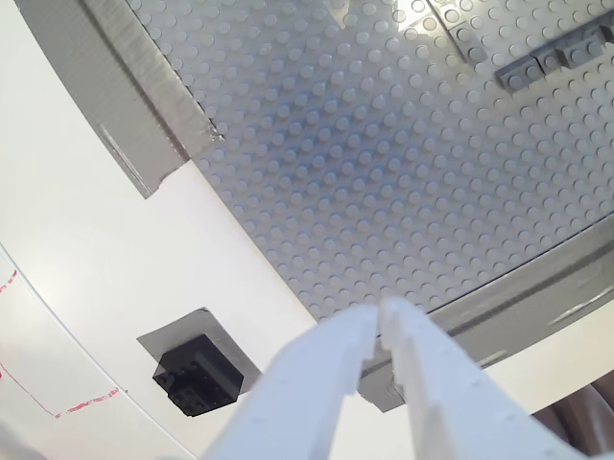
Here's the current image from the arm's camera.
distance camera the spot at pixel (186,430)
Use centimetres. 28.1 cm
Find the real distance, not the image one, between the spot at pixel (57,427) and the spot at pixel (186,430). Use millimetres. 122 mm
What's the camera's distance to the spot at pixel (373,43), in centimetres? 18.3 cm
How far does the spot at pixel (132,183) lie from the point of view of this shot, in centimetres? 21.5 cm
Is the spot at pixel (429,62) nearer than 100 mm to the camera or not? no
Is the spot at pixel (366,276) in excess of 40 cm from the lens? no
